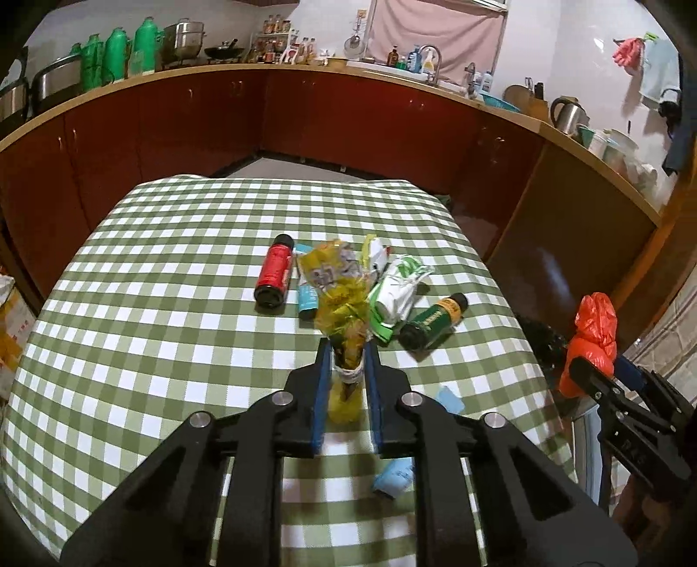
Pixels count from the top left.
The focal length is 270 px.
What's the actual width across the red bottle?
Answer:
23 mm.
